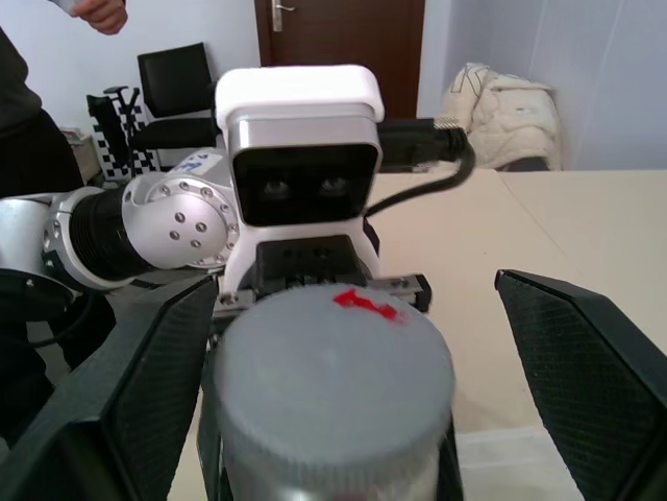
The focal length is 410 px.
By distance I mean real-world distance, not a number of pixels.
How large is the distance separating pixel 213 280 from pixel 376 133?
0.189 feet

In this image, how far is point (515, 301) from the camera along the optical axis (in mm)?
94

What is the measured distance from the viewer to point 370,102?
0.371ft

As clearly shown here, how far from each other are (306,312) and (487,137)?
1.117 m

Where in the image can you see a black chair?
[172, 88]

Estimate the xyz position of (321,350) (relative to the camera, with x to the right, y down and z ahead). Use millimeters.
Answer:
(-1, 18, 75)

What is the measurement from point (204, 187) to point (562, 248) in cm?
41.1

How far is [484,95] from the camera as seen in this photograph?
3.631ft

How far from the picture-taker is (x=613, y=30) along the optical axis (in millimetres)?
875

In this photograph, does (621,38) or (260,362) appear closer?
(260,362)

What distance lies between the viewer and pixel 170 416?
2.79 inches

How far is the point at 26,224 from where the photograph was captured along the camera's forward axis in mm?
240

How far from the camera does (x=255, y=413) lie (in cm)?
6.7

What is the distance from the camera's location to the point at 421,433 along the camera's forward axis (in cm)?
6.4

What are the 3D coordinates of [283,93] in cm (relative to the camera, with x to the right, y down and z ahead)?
(-1.1, -4.1, 11.0)

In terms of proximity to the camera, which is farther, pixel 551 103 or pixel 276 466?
pixel 551 103

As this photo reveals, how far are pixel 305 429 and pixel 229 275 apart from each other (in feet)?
0.324

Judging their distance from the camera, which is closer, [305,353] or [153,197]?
[305,353]
